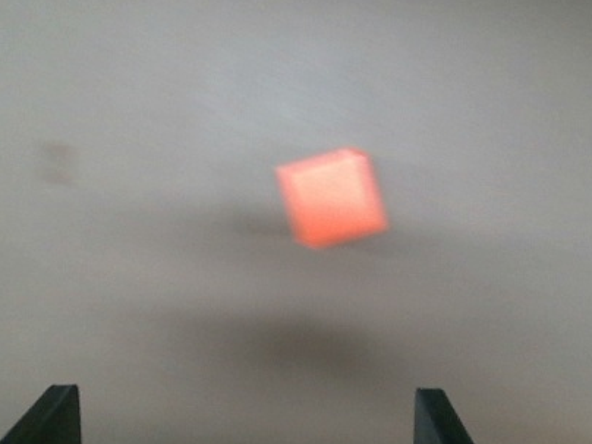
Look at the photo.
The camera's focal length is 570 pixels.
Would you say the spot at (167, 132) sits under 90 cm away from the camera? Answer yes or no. Yes
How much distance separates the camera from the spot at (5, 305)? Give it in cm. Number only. 40.3
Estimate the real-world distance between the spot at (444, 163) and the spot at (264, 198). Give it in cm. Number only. 12.3
